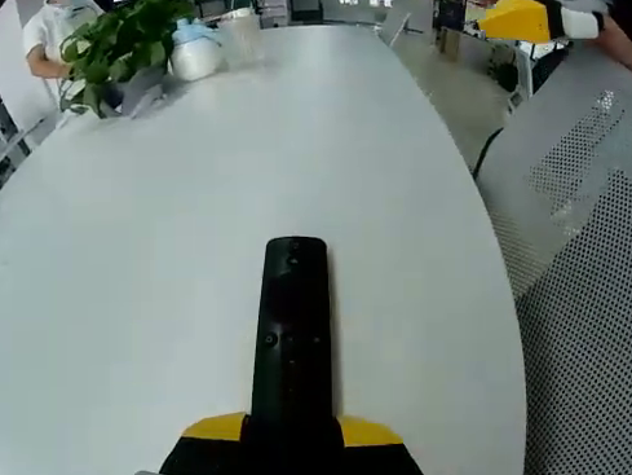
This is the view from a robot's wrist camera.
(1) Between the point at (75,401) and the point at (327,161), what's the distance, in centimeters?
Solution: 28.9
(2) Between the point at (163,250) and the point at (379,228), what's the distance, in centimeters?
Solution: 16.4
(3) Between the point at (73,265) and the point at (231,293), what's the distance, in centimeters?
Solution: 17.9
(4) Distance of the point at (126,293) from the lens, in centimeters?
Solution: 16.4
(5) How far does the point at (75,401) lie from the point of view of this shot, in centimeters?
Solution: 10.7
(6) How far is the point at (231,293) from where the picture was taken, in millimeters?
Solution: 164
